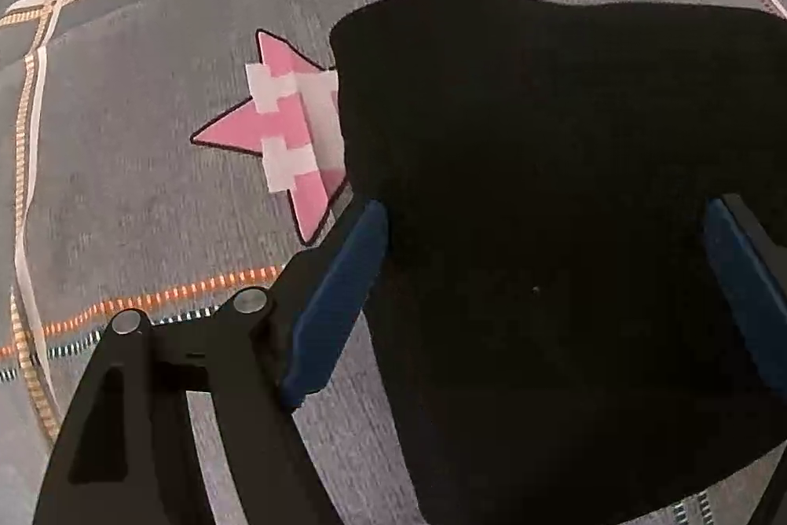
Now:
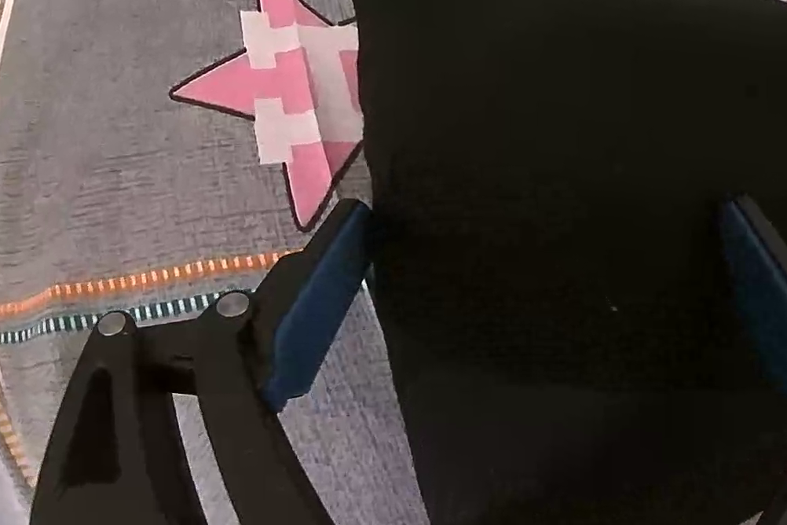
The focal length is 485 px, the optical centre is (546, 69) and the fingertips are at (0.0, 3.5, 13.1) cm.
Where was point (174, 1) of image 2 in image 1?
[187, 60]
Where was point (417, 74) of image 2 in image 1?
[386, 110]
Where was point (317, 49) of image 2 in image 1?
[312, 92]
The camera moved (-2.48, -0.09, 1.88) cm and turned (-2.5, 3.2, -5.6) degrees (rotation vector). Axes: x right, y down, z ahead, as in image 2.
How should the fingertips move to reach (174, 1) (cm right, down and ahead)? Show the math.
Match in image 1: (187, 60)
Lens distortion: too large to triangulate
Depth ~ 14.6 cm
Right of the camera ~ -14.4 cm
Down from the camera ~ -2.6 cm
From the fingertips = (right, down, depth) - fingertips = (-14.4, -2.6, 14.6) - (0.0, 3.5, 13.1) = (-14.4, -6.1, 1.5) cm
Between the fingers? no
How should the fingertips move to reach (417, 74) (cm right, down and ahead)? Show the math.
Match in image 1: (386, 110)
Lens distortion: small
Without the rotation = (386, 110) rotated by (2.5, -3.2, 5.6) degrees = (353, 72)
Shift in x = 353 - 417 = -64 px
Pixels from centre = 353 - 546 = -193 px
Depth = (focal length * move right - pixels from centre * move ahead) / shift = (485 * (-2.48) - (-193) * 1.88) / (-64) = (-1202.8 - (-362.84)) / (-64) = -839.96 / (-64) = 13.1 cm
Right of the camera = (x - centre x) * depth / focal length = (417 - 546) * 13.1 / 485 = -3.5 cm
Down from the camera = (y - centre y) * depth / focal length = (74 - 69) * 13.1 / 485 = 0.1 cm
From the fingertips = (right, down, depth) - fingertips = (-3.5, 0.1, 13.1) - (0.0, 3.5, 13.1) = (-3.5, -3.4, 0.0) cm
Between the fingers? no
